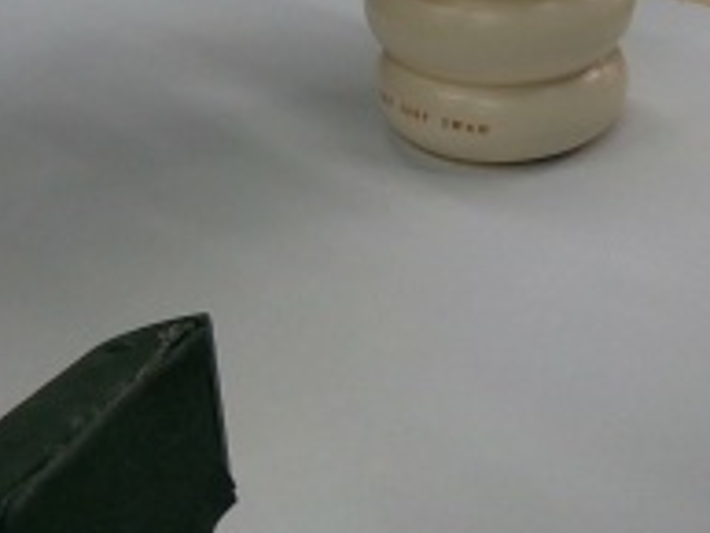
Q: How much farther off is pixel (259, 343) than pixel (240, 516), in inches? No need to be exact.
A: 2
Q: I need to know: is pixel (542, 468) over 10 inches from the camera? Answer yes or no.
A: No
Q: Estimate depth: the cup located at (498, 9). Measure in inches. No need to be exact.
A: 11
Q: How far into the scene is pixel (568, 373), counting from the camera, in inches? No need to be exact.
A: 9
